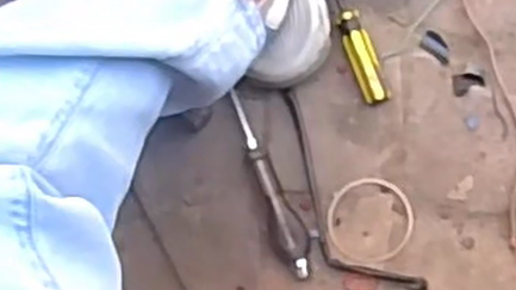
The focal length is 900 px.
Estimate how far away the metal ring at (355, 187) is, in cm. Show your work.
Opposite edges: (324, 221), (415, 221)
True size ≈ 8.0 cm
Size in pixels = 415 - 324 = 91 px
Depth = focal length × true size / size in pixels = 900 × 8.0 / 91 = 79.1 cm
